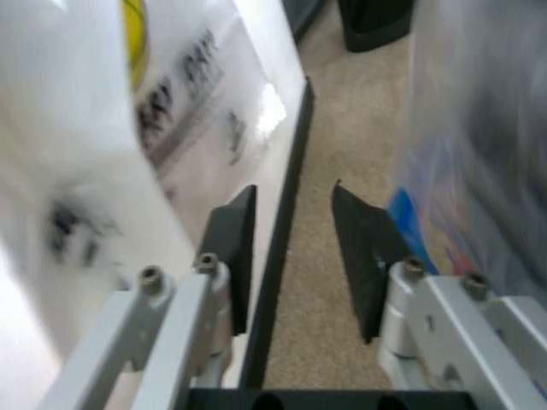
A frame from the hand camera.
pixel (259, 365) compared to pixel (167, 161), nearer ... pixel (167, 161)
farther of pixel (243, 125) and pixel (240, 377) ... pixel (240, 377)
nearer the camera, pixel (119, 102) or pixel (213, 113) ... pixel (119, 102)
